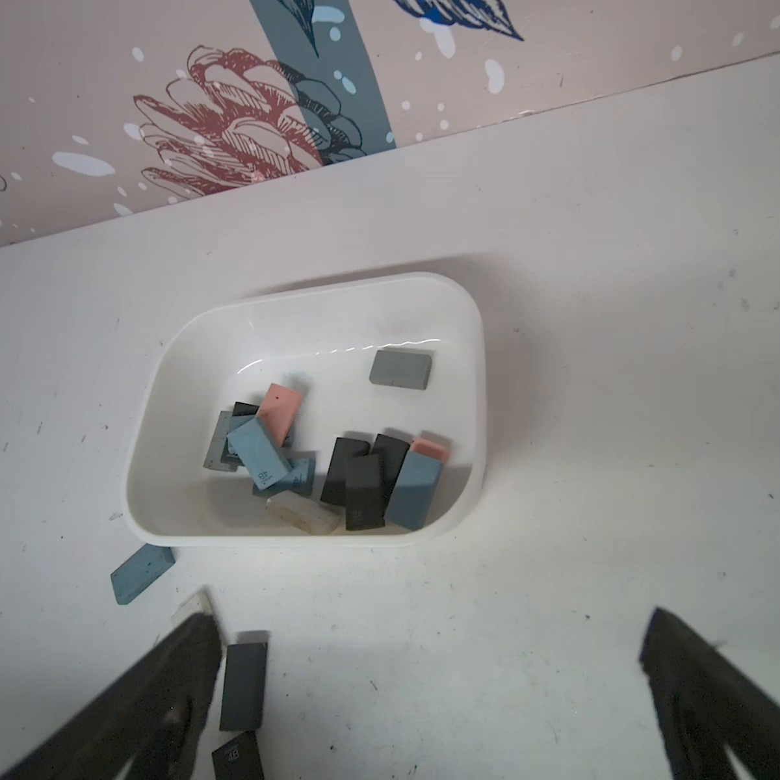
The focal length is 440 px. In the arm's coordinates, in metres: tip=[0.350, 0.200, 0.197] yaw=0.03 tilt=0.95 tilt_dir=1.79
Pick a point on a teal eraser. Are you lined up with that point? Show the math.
Teal eraser: at (250, 440)
Going straight down, the gripper lands at: (510, 627)
Error right in the picture: about -0.171 m
Error up in the picture: about 0.108 m
Picture right, in the arm's axes = (cos(yaw), sin(yaw)) = (cos(0.03), sin(0.03)) = (1.000, 0.030)
Picture up, in the arm's axes = (-sin(yaw), cos(yaw)) = (-0.030, 1.000)
Move = error right * picture right + error up * picture up = -0.171 * (1.000, 0.030) + 0.108 * (-0.030, 1.000) = (-0.174, 0.103) m
New position = tip + move = (0.350, 0.200) + (-0.174, 0.103) = (0.176, 0.303) m
Length of the move = sqrt((-0.174)^2 + 0.103^2) = 0.202 m
Lined up (within 0.02 m)? 0.202 >= 0.02, so no
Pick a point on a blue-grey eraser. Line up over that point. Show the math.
Blue-grey eraser: at (150, 561)
Going straight down, the gripper lands at: (510, 627)
Error right in the picture: about -0.265 m
Error up in the picture: about 0.037 m
Picture right, in the arm's axes = (cos(yaw), sin(yaw)) = (cos(0.03), sin(0.03)) = (1.000, 0.030)
Picture up, in the arm's axes = (-sin(yaw), cos(yaw)) = (-0.030, 1.000)
Move = error right * picture right + error up * picture up = -0.265 * (1.000, 0.030) + 0.037 * (-0.030, 1.000) = (-0.266, 0.029) m
New position = tip + move = (0.350, 0.200) + (-0.266, 0.029) = (0.084, 0.229) m
Length of the move = sqrt((-0.266)^2 + 0.029^2) = 0.268 m
Lined up before the move (within 0.02 m)? 0.268 >= 0.02, so no
